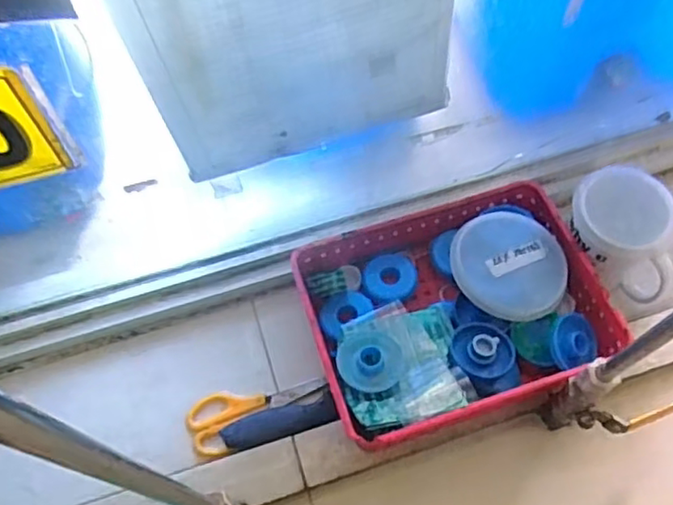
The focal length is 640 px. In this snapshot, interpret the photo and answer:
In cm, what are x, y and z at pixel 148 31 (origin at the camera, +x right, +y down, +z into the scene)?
(-10.8, -12.6, 37.0)

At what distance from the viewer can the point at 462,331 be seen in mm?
584

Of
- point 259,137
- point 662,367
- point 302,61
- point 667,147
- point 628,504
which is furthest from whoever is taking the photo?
point 667,147

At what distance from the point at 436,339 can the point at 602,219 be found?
7.24 inches

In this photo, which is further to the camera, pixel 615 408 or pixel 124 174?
pixel 124 174

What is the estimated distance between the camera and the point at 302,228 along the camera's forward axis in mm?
643

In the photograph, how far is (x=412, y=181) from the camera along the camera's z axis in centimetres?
65.6

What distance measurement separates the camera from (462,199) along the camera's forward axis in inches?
25.38

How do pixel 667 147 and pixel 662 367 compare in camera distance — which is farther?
pixel 667 147

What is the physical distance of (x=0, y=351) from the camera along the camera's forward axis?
1.987ft

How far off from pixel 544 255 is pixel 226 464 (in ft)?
1.144

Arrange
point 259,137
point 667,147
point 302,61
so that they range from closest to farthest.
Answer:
point 302,61 → point 259,137 → point 667,147

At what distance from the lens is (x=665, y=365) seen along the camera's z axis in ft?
1.977

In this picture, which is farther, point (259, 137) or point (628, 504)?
point (628, 504)

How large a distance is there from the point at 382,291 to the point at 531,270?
14.3 centimetres

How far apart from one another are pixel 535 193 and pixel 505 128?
79mm

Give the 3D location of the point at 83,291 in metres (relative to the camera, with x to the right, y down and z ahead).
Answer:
(-0.246, 0.038, 0.630)

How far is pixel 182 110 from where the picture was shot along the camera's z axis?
43.7cm

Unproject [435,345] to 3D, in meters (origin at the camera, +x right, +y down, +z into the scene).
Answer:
(0.090, 0.085, 0.580)

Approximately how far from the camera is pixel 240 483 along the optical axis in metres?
0.565

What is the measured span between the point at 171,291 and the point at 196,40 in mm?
302

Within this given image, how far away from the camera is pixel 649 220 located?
0.571 m

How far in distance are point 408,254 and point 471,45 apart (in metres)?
0.246
